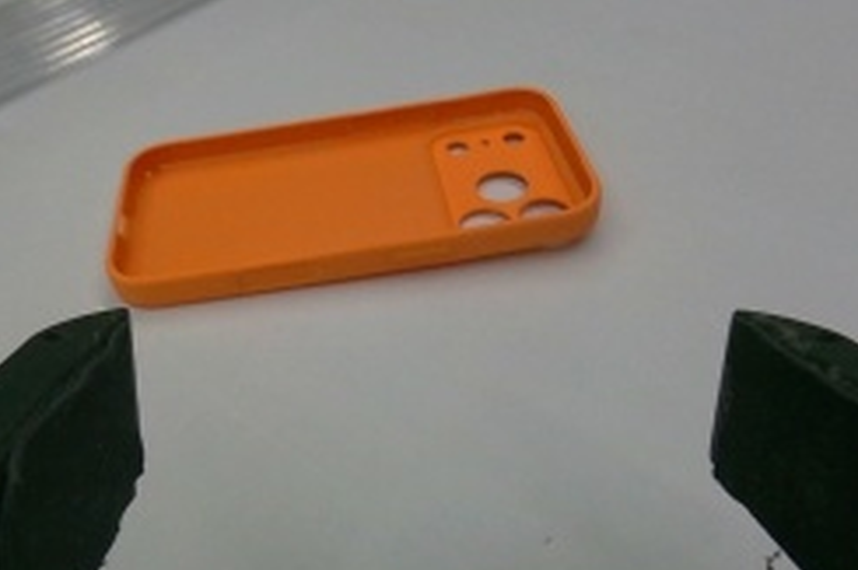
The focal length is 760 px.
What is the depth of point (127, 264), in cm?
24.5
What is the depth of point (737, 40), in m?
0.314
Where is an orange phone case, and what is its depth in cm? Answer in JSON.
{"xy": [436, 183], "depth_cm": 26.0}
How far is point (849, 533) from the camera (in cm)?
7.5
